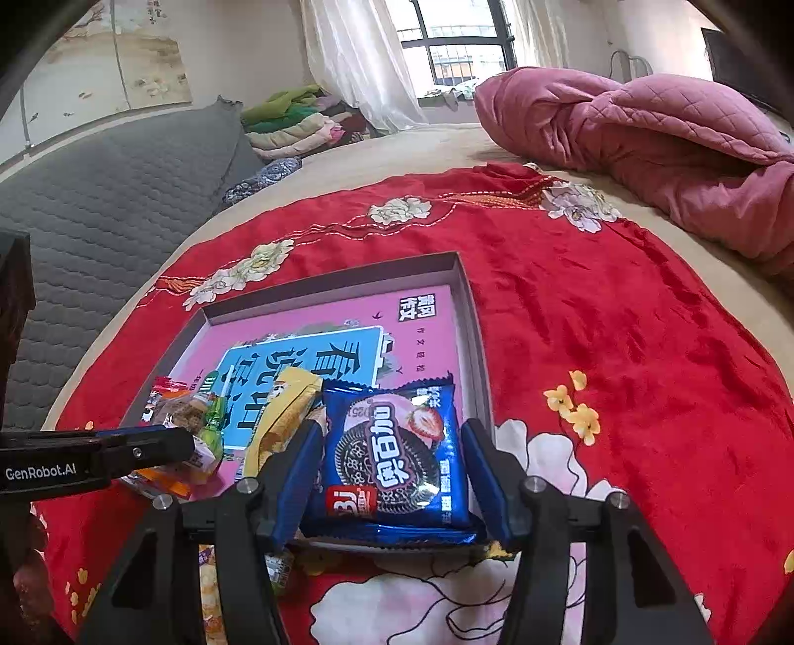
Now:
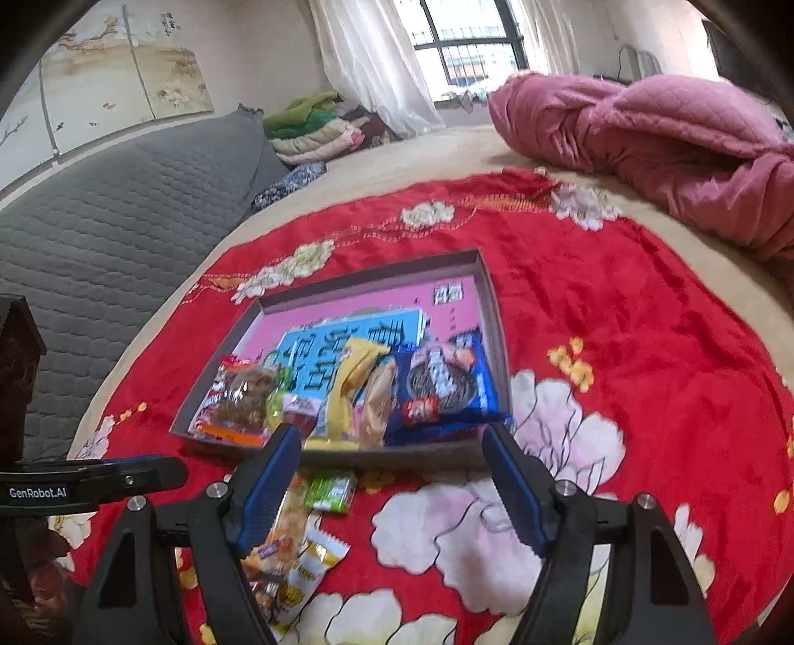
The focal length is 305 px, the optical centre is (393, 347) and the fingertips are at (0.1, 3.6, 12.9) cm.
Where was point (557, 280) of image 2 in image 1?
[554, 292]
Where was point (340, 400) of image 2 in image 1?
[259, 458]
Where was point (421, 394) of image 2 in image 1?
[355, 479]
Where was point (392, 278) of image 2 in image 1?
[352, 286]
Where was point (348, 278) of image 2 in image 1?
[302, 285]
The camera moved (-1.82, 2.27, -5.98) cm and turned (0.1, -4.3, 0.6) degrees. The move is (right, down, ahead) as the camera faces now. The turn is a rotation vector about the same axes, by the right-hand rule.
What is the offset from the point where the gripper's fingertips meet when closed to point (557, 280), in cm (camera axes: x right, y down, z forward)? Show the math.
Match in image 1: (554, 292)
Lens distortion: too large to triangulate
Depth by eye: about 27.6 cm
Right of the camera: about 16.7 cm
Down from the camera: about -6.9 cm
Offset = (right, down, depth) - fingertips = (16.7, -6.9, 27.6) - (0.1, 3.6, 12.9) = (16.6, -10.5, 14.7) cm
If I closed now, would that point be between the fingertips? no
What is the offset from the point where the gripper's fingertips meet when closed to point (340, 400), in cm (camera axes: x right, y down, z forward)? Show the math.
Match in image 1: (259, 458)
Lens distortion: too large to triangulate
Depth by eye: about 21.2 cm
Right of the camera: about -3.8 cm
Down from the camera: about 3.8 cm
Offset = (right, down, depth) - fingertips = (-3.8, 3.8, 21.2) - (0.1, 3.6, 12.9) = (-3.9, 0.2, 8.3) cm
If I closed now, would that point be between the fingertips? no
